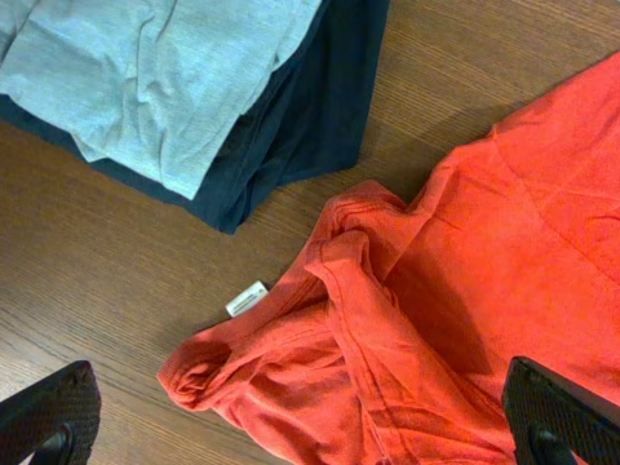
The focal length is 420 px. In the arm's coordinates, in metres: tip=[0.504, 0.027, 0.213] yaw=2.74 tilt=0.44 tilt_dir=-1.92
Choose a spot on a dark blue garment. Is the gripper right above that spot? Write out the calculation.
Dark blue garment: at (293, 141)
Where the gripper would land: (311, 276)
Offset right in the image ~ -0.013 m
Offset up in the image ~ 0.092 m
Image right, in the arm's axes = (cos(yaw), sin(yaw)) = (cos(2.74), sin(2.74)) = (-0.920, 0.391)
Image up, in the arm's axes = (-sin(yaw), cos(yaw)) = (-0.391, -0.920)
Move = offset right * image right + offset up * image up = -0.013 * (-0.920, 0.391) + 0.092 * (-0.391, -0.920) = (-0.024, -0.090) m
Target = tip + move = (0.504, 0.027) + (-0.024, -0.090) = (0.480, -0.063) m
Length of the move = sqrt((-0.024)**2 + (-0.090)**2) = 0.093 m
Lined up (within 0.02 m)? 0.093 >= 0.02, so no
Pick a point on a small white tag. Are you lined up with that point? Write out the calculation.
Small white tag: at (256, 292)
Where the gripper would land: (311, 276)
Offset right in the image ~ -0.041 m
Offset up in the image ~ -0.015 m
Image right, in the arm's axes = (cos(yaw), sin(yaw)) = (cos(2.74), sin(2.74)) = (-0.920, 0.391)
Image up, in the arm's axes = (-sin(yaw), cos(yaw)) = (-0.391, -0.920)
Move = offset right * image right + offset up * image up = -0.041 * (-0.920, 0.391) + (-0.015) * (-0.391, -0.920) = (0.044, -0.002) m
Target = tip + move = (0.504, 0.027) + (0.044, -0.002) = (0.548, 0.025) m
Length of the move = sqrt(0.044**2 + (-0.002)**2) = 0.044 m
Lined up (within 0.02 m)? 0.044 >= 0.02, so no
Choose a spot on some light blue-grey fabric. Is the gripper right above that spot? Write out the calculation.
Light blue-grey fabric: at (141, 72)
Where the gripper would land: (311, 276)
Offset right in the image ~ -0.098 m
Offset up in the image ~ 0.120 m
Image right, in the arm's axes = (cos(yaw), sin(yaw)) = (cos(2.74), sin(2.74)) = (-0.920, 0.391)
Image up, in the arm's axes = (-sin(yaw), cos(yaw)) = (-0.391, -0.920)
Move = offset right * image right + offset up * image up = -0.098 * (-0.920, 0.391) + 0.120 * (-0.391, -0.920) = (0.043, -0.149) m
Target = tip + move = (0.504, 0.027) + (0.043, -0.149) = (0.547, -0.122) m
Length of the move = sqrt(0.043**2 + (-0.149)**2) = 0.155 m
Lined up (within 0.02 m)? 0.155 >= 0.02, so no
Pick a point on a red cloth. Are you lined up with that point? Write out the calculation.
Red cloth: at (543, 260)
Where the gripper would land: (311, 276)
Offset right in the image ~ 0.167 m
Offset up in the image ~ 0.012 m
Image right, in the arm's axes = (cos(yaw), sin(yaw)) = (cos(2.74), sin(2.74)) = (-0.920, 0.391)
Image up, in the arm's axes = (-sin(yaw), cos(yaw)) = (-0.391, -0.920)
Move = offset right * image right + offset up * image up = 0.167 * (-0.920, 0.391) + 0.012 * (-0.391, -0.920) = (-0.158, 0.054) m
Target = tip + move = (0.504, 0.027) + (-0.158, 0.054) = (0.346, 0.081) m
Length of the move = sqrt((-0.158)**2 + 0.054**2) = 0.167 m
Lined up (within 0.02 m)? 0.167 >= 0.02, so no
